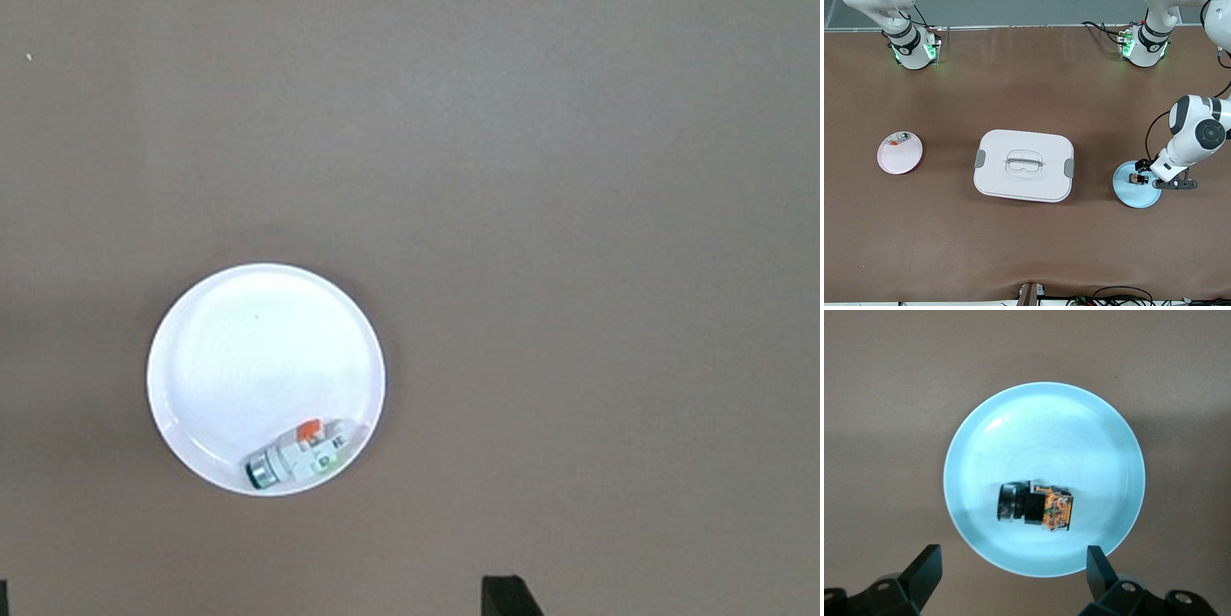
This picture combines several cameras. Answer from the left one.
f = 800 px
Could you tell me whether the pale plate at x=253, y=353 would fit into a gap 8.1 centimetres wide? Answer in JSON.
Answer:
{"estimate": false}
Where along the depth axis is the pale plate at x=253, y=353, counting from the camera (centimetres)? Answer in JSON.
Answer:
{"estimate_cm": 62.9}
